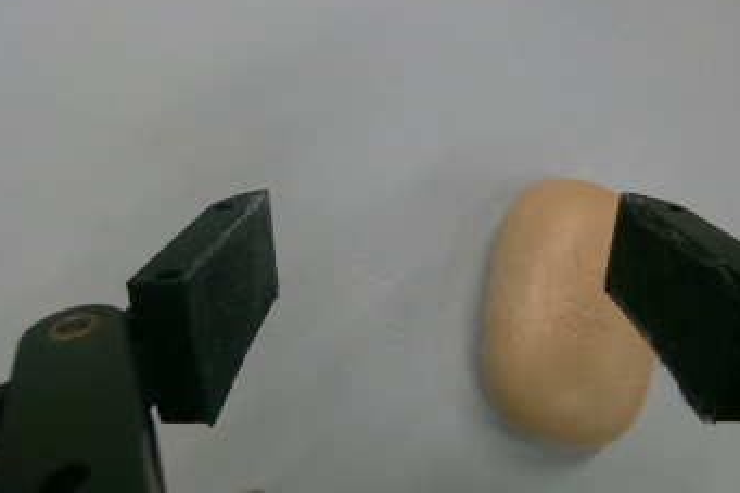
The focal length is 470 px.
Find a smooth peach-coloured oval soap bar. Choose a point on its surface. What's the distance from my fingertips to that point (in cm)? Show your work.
Where the fingertips would meet: pixel (433, 212), depth ~ 10.8 cm
Smooth peach-coloured oval soap bar: pixel (567, 355), depth ~ 14.8 cm
Forward = object depth - fingertip depth = 14.8 - 10.8 = 4.0 cm
Right of the fingertips ~ 4.4 cm
Down from the fingertips ~ 4.3 cm
Straight-line distance = sqrt(forward**2 + right**2 + down**2) = sqrt(4.0**2 + 4.4**2 + 4.3**2) = 7.3 cm
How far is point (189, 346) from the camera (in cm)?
7.3
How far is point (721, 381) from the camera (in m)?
0.07
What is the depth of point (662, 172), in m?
0.20
